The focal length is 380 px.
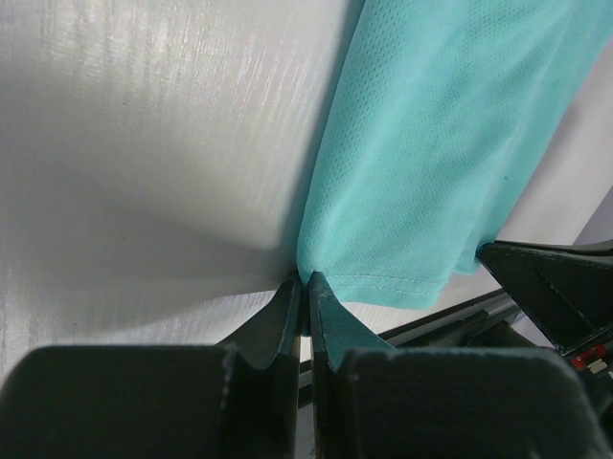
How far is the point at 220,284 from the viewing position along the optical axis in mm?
126

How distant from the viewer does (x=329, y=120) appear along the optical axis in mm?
118

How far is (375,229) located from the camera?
162 millimetres

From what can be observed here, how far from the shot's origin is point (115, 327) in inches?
4.24

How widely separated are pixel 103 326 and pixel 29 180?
0.05m

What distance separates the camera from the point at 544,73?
180 mm

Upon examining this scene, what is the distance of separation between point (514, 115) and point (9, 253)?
202mm

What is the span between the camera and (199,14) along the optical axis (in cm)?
7.9

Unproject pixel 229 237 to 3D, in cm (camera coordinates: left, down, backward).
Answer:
(2.5, 0.1, -11.8)

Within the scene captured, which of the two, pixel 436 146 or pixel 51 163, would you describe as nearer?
pixel 51 163

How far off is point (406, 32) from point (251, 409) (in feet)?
0.37

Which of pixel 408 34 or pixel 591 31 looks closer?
pixel 408 34

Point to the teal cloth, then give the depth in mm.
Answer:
(431,163), 164 mm

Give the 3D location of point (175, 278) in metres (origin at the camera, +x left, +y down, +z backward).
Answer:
(0.040, 0.013, -0.113)

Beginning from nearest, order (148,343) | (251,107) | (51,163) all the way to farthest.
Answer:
(51,163)
(251,107)
(148,343)

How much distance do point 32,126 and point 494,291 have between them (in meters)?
0.41

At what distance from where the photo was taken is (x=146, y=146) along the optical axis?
86 mm

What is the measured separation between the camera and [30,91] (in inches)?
2.67
